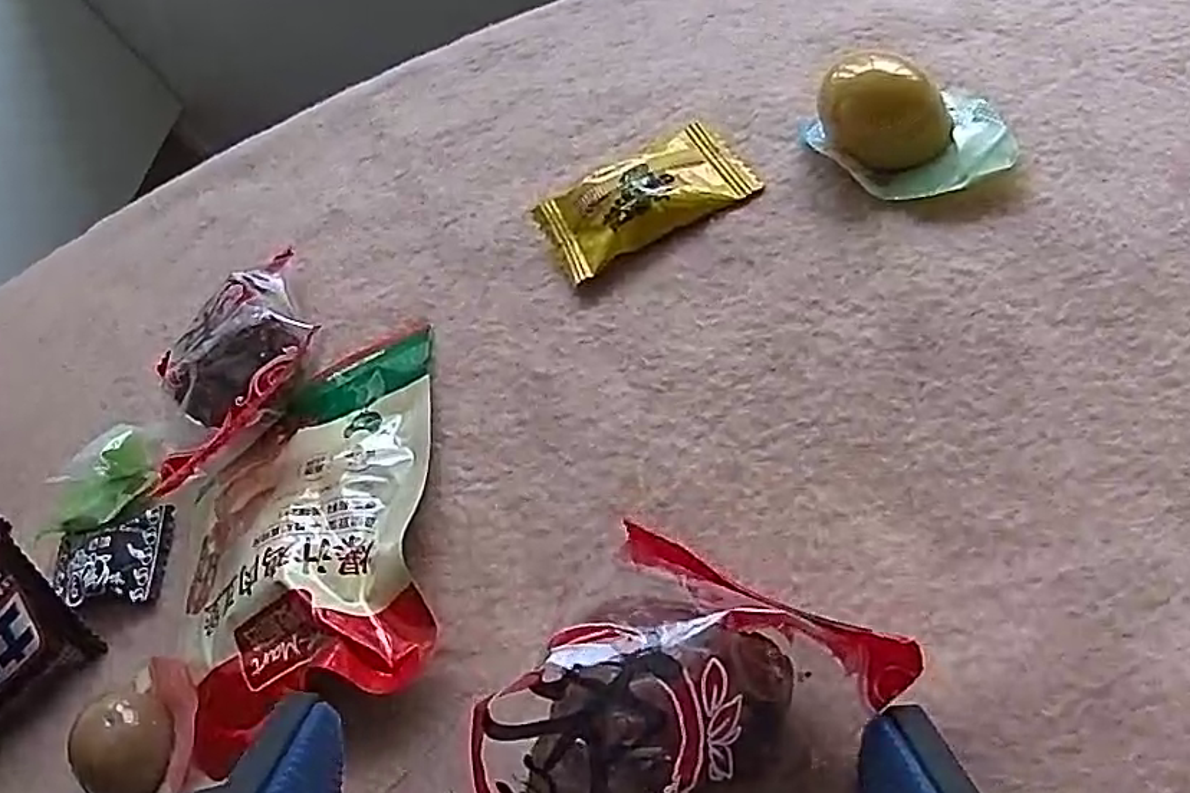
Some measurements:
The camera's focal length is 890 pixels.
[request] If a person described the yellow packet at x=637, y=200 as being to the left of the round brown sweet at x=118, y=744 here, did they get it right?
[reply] no
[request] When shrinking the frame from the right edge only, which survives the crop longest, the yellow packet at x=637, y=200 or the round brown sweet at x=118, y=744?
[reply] the round brown sweet
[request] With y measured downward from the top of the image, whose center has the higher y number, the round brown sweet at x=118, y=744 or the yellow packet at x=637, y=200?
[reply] the round brown sweet
